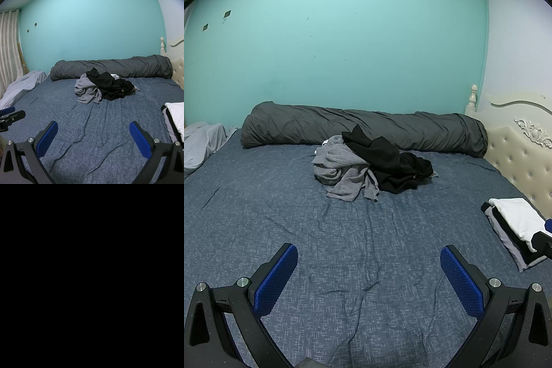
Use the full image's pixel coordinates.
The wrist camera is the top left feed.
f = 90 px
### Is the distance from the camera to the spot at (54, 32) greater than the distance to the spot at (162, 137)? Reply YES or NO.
YES.

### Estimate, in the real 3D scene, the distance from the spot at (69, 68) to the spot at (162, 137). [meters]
1.212 metres.

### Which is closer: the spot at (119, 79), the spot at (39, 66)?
The spot at (119, 79).

